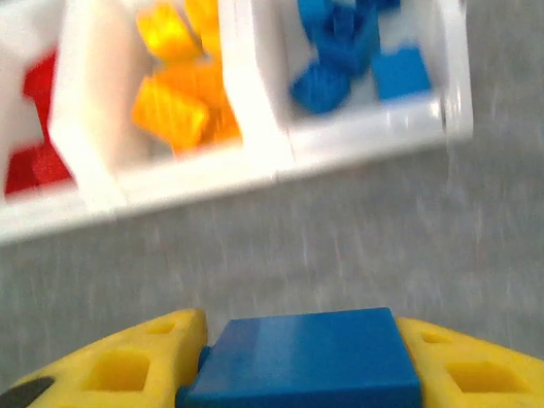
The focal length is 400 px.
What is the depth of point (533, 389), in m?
0.06
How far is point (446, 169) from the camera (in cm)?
25.6
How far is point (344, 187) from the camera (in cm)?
27.0
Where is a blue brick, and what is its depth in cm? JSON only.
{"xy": [301, 353], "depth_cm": 7.3}
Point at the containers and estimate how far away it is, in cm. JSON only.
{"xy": [362, 131], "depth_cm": 23.6}
